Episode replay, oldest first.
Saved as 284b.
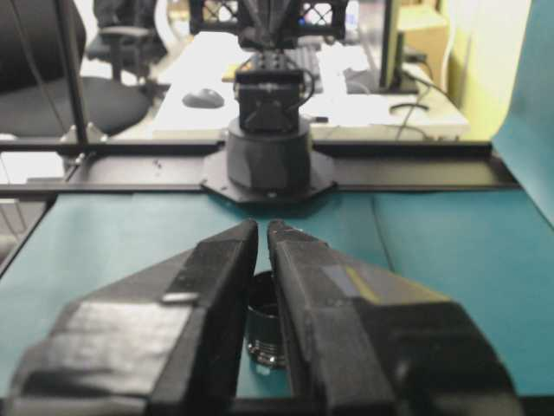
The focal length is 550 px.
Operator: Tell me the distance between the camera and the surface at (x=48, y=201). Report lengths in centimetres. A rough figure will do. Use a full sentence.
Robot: In camera coordinates, the surface at (x=48, y=201) has a depth of 79 centimetres.
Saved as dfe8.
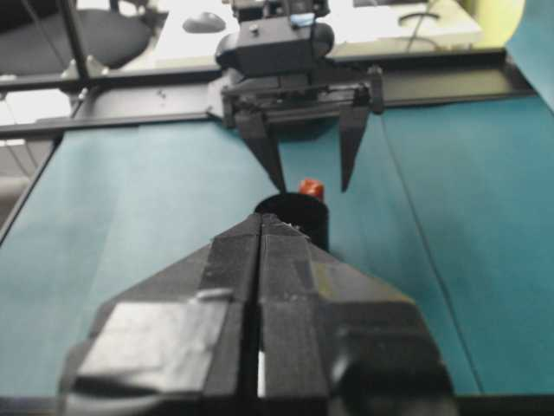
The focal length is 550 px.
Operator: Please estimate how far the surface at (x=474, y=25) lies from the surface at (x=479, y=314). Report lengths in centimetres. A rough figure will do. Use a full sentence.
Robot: The surface at (x=474, y=25) and the surface at (x=479, y=314) sit about 100 centimetres from each other.
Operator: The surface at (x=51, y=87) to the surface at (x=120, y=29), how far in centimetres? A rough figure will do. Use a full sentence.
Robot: distance from the surface at (x=51, y=87) to the surface at (x=120, y=29) is roughly 132 centimetres
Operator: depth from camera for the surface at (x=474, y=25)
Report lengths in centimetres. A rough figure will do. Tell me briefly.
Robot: The depth of the surface at (x=474, y=25) is 126 centimetres.
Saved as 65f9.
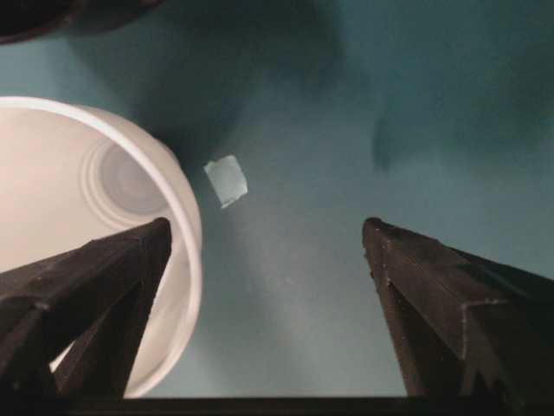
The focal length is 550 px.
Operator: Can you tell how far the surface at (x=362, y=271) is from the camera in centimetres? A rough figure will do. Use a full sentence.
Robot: From the lens, the surface at (x=362, y=271) is about 20 centimetres away.
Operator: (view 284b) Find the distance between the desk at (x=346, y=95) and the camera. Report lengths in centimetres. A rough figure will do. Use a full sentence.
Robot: From the lens, the desk at (x=346, y=95) is about 145 centimetres away.
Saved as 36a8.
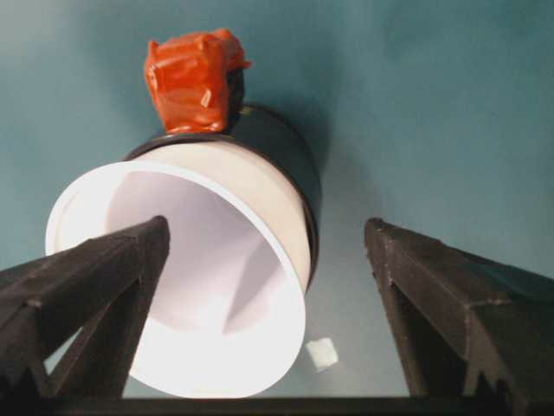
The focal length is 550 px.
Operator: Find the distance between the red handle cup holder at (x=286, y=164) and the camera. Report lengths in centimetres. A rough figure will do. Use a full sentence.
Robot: The camera sees the red handle cup holder at (x=286, y=164) at a depth of 17 centimetres.
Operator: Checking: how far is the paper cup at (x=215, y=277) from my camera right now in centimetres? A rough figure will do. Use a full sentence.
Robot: The paper cup at (x=215, y=277) appears at a camera distance of 21 centimetres.
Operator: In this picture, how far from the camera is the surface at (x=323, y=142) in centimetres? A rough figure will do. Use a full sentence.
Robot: The distance from the camera to the surface at (x=323, y=142) is 22 centimetres.
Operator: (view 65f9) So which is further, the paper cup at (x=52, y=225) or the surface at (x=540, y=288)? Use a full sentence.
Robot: Comparing how far the paper cup at (x=52, y=225) and the surface at (x=540, y=288) are from the camera, the farther is the paper cup at (x=52, y=225).
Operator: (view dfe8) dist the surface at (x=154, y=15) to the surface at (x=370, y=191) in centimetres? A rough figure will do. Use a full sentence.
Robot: The real-world distance between the surface at (x=154, y=15) and the surface at (x=370, y=191) is approximately 213 centimetres.
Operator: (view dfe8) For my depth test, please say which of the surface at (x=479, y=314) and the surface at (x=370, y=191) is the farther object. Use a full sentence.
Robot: Between the surface at (x=370, y=191) and the surface at (x=479, y=314), the one that lies farther from the camera is the surface at (x=370, y=191).
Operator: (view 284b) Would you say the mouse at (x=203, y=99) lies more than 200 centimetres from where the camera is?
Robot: No.
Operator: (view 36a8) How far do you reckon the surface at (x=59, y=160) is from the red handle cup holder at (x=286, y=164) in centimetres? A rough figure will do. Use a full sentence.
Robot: The surface at (x=59, y=160) and the red handle cup holder at (x=286, y=164) are 12 centimetres apart.
